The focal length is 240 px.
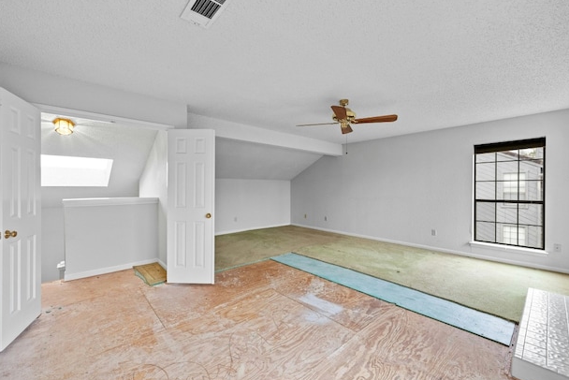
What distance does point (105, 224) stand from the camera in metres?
3.68

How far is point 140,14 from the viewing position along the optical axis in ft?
5.49

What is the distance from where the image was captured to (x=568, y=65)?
2237mm

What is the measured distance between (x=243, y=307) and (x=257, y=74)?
248cm

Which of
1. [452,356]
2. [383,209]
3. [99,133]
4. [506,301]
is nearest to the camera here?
[452,356]

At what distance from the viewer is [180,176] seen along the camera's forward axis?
325 cm

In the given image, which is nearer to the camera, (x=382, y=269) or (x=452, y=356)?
(x=452, y=356)

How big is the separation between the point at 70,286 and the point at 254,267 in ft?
7.75

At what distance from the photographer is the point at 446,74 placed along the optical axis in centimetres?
247

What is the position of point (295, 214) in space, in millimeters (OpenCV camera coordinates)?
(373, 819, 8105)

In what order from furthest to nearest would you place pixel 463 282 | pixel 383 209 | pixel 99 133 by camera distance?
pixel 383 209, pixel 99 133, pixel 463 282

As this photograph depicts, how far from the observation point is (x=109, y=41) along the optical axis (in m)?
2.01

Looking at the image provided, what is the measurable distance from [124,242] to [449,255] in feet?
18.4

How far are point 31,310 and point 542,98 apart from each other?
6.18 metres

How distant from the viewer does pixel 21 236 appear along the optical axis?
2157 mm

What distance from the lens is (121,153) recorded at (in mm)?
4487

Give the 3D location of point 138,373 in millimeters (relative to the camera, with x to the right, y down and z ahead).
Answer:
(-1002, 1262, 1706)

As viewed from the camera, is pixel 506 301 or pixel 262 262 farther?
pixel 262 262

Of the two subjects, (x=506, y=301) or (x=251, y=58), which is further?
(x=506, y=301)

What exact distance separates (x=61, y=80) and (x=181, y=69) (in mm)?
1338

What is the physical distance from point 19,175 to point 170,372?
208 cm

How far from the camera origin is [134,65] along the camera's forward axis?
2.39m

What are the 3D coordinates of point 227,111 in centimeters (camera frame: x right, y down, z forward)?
(-89, -124, 388)
